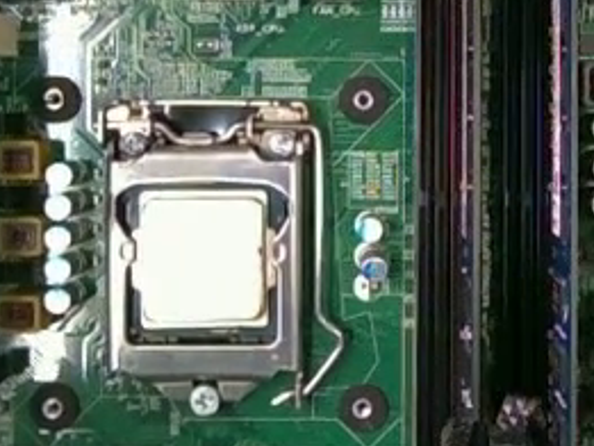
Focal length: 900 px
Prompt: What does the square metal processor socket measure across? Report lengths in cm. No need to be exact.
Response: Around 3 cm

